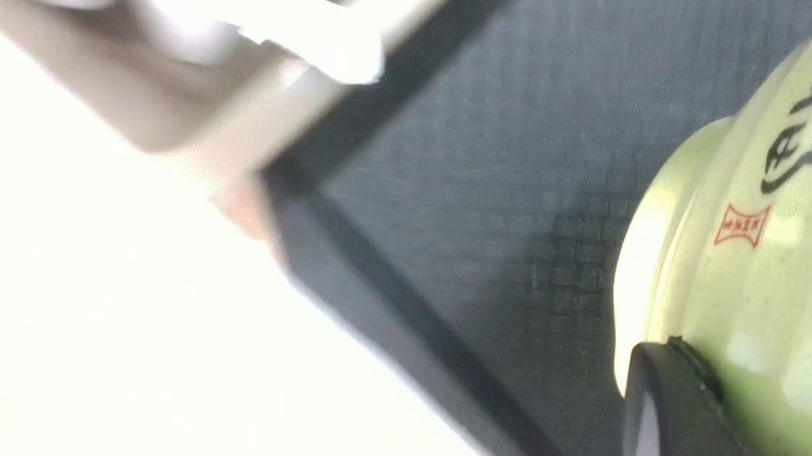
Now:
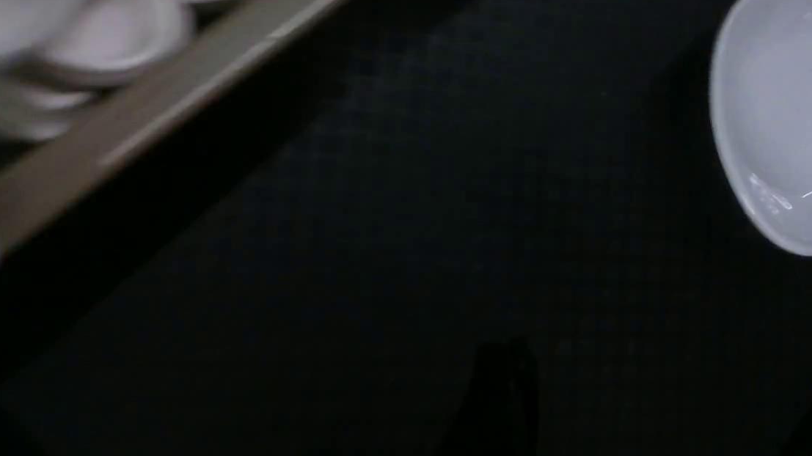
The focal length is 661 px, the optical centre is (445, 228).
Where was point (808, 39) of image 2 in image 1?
out of view
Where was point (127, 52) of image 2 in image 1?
out of view
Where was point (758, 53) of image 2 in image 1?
out of view
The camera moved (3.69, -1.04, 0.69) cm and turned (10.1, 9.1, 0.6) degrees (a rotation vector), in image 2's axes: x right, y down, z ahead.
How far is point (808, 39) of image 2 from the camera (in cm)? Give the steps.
Match in image 1: out of view, so can't triangulate
Depth ≈ 35.0 cm
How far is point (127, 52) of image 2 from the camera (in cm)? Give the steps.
Match in image 1: out of view, so can't triangulate
Depth ≈ 17.3 cm
